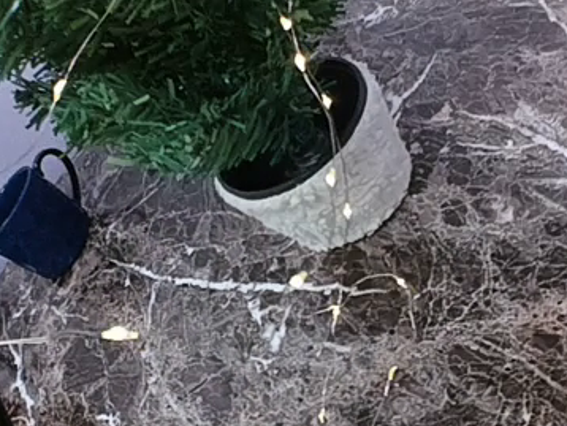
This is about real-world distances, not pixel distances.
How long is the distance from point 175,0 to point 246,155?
0.07 metres

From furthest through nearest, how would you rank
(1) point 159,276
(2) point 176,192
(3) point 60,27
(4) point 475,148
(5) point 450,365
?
(2) point 176,192 > (1) point 159,276 > (4) point 475,148 > (5) point 450,365 > (3) point 60,27

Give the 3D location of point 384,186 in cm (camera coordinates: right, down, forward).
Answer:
(5.2, -1.4, 27.9)

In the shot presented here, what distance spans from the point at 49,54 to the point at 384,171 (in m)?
0.17

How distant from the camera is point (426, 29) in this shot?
37.8 centimetres

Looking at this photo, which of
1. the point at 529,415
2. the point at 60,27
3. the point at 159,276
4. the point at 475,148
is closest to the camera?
the point at 60,27

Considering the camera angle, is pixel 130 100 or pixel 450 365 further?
pixel 450 365

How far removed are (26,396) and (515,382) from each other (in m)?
0.42

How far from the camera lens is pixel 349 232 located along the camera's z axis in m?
0.29

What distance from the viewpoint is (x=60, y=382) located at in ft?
1.36

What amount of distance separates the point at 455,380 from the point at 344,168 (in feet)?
0.37

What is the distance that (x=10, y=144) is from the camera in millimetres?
672

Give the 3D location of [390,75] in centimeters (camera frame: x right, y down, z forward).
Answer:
(7.4, -9.8, 37.2)

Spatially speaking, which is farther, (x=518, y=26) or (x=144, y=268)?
(x=144, y=268)

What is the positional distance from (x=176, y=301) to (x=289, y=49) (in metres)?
0.23

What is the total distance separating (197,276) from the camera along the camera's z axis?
375 millimetres

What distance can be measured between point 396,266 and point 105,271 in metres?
0.28

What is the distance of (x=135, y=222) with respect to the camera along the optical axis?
1.548 feet

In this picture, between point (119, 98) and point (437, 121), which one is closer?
point (119, 98)

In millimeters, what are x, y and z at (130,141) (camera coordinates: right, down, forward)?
(-51, -24, 175)

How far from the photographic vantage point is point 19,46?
0.17m

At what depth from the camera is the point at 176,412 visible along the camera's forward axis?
1.036 feet

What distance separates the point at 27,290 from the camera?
0.55m
